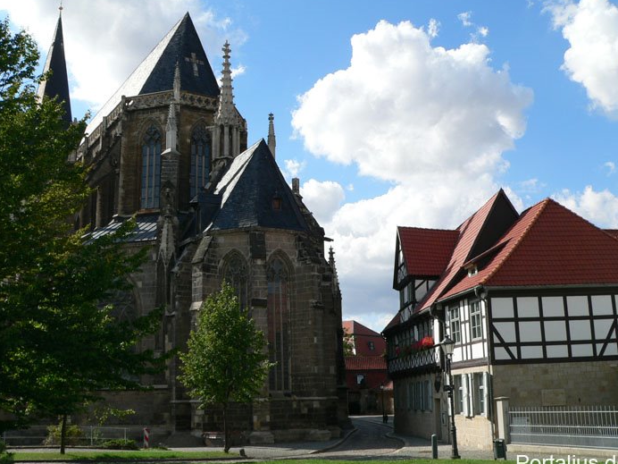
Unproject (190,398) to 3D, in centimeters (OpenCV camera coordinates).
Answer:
(-532, 747, 3233)

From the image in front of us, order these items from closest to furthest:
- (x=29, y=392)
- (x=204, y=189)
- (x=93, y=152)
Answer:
(x=29, y=392) → (x=204, y=189) → (x=93, y=152)

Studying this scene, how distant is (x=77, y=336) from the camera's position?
14.4 m

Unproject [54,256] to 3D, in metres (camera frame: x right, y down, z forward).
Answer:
(-5.76, 0.55, 16.30)

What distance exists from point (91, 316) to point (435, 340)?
1727 cm

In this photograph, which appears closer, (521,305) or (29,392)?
(29,392)

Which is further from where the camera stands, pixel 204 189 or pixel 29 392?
pixel 204 189

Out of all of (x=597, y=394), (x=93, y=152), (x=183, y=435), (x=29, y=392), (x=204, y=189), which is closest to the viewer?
(x=29, y=392)

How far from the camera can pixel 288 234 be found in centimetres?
3322

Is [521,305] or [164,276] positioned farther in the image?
[164,276]

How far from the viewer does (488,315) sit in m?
23.5

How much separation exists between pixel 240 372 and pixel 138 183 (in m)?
20.8

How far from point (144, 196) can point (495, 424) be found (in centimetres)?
2631

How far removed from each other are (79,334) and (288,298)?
18740 mm

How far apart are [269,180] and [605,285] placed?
1679 centimetres

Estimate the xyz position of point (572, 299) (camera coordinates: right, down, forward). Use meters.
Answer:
(8.70, 2.22, 23.77)

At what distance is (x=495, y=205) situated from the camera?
96.9 ft

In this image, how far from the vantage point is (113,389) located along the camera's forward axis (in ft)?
51.9

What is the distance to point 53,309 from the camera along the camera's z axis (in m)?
14.9

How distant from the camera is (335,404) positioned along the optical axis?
33.2 m

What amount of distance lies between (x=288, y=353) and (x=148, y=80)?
819 inches

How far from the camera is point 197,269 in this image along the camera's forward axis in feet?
105

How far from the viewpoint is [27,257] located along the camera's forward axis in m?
14.8
